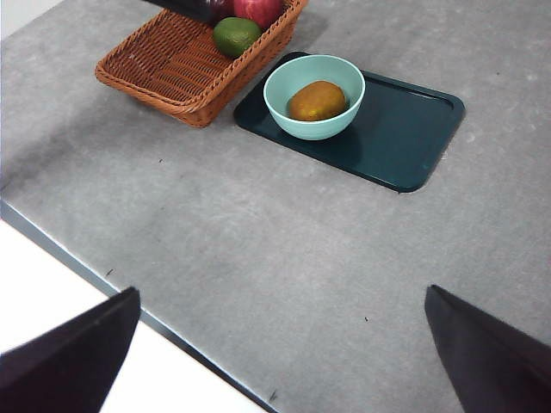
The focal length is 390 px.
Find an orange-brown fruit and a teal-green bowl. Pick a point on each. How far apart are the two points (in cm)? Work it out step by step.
Orange-brown fruit: pixel (317, 101), depth ≈ 46.3 cm
Teal-green bowl: pixel (280, 89), depth ≈ 49.2 cm
Difference in the image plane ≈ 4.9 cm
Depth difference = 49.2 - 46.3 = 2.9 cm
Straight-line distance = sqrt(difference in the image plane^2 + depth difference^2) = sqrt(4.9^2 + 2.9^2) = 5.7 cm
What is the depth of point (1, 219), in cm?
48.6
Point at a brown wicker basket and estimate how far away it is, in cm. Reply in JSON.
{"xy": [172, 69], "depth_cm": 59.1}
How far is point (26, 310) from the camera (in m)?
0.410
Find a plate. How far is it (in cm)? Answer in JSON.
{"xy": [405, 129], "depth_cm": 47.8}
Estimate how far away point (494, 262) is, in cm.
37.6
